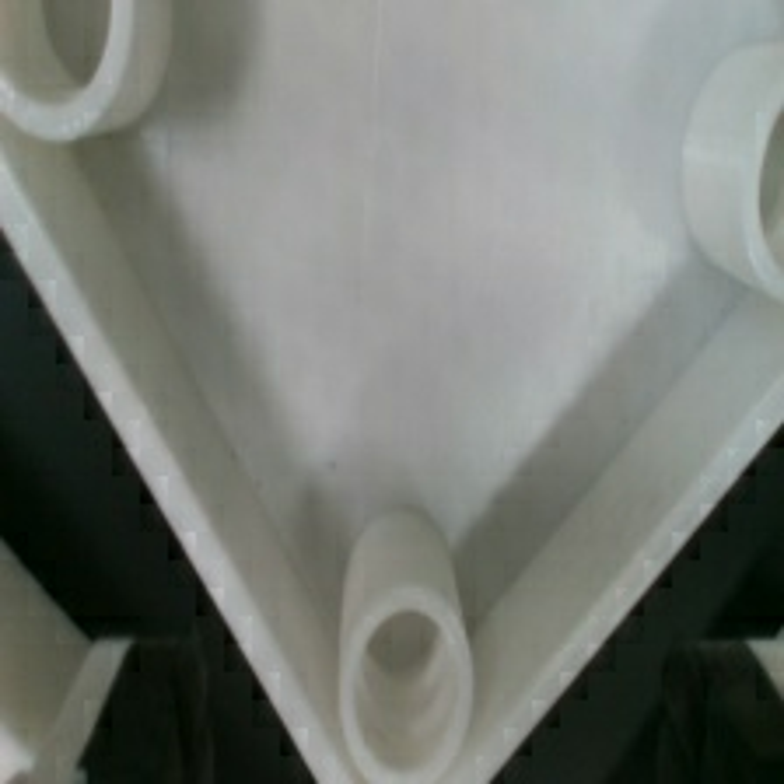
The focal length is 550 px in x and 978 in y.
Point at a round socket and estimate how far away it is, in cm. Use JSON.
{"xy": [407, 649], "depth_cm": 16.5}
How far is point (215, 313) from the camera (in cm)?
14.4
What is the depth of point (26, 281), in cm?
13.7
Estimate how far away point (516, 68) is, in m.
0.140
